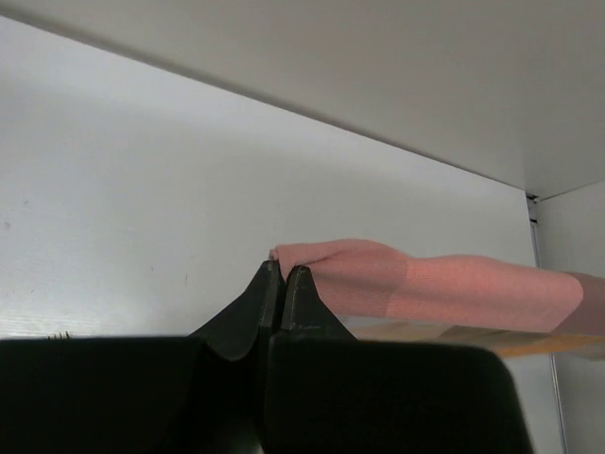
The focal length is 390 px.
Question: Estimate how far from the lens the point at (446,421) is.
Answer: 3.0 centimeters

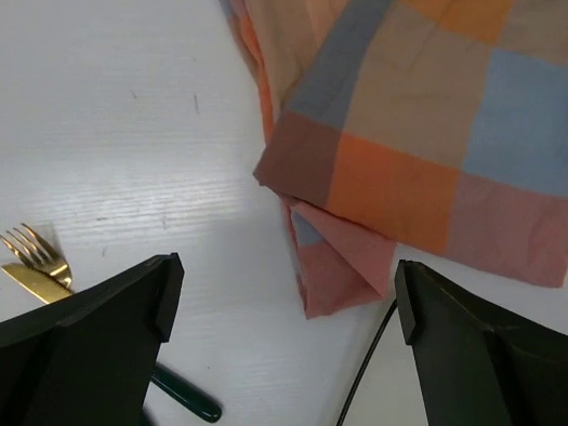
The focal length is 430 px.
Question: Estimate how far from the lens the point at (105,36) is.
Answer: 32.0 centimeters

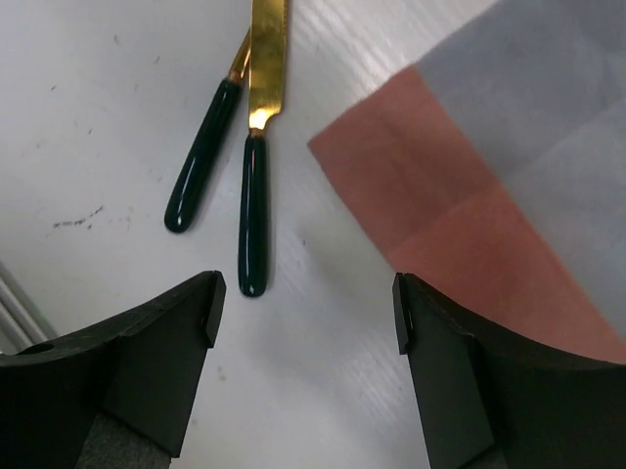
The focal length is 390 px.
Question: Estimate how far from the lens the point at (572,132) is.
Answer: 14.6 centimeters

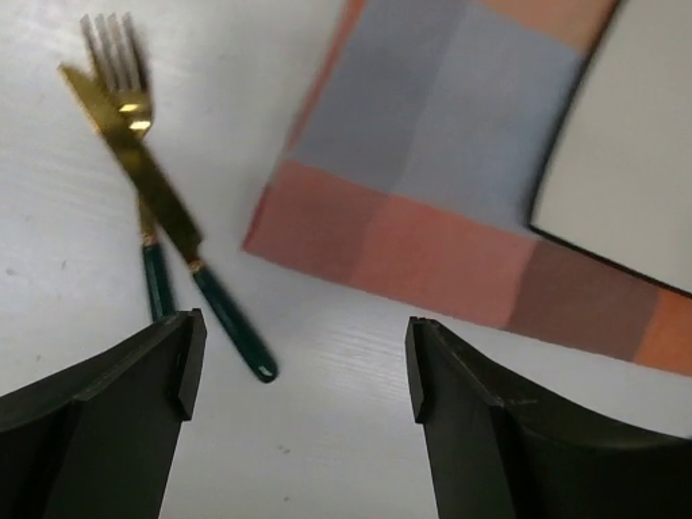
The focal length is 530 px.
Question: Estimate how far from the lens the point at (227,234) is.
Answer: 28.5 centimeters

